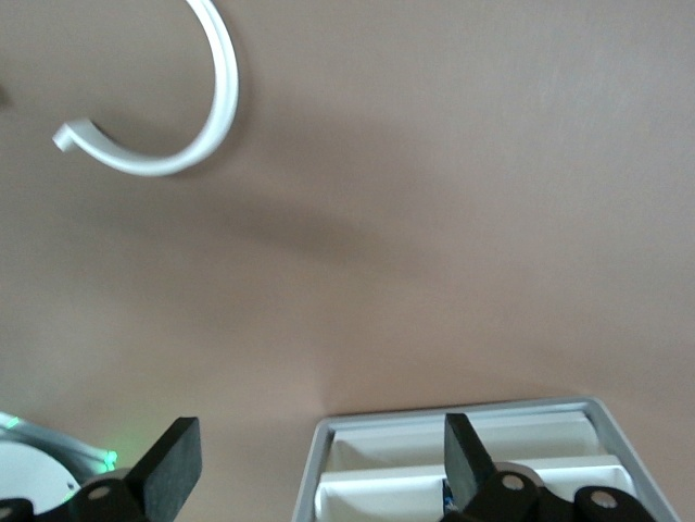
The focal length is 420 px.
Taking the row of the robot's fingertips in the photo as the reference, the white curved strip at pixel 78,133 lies above it.
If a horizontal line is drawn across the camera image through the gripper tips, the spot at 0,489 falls below it.
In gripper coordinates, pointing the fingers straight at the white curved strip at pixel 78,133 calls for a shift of 21.7 cm to the left and 15.6 cm up.
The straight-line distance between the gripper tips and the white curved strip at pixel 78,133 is 33.1 cm.
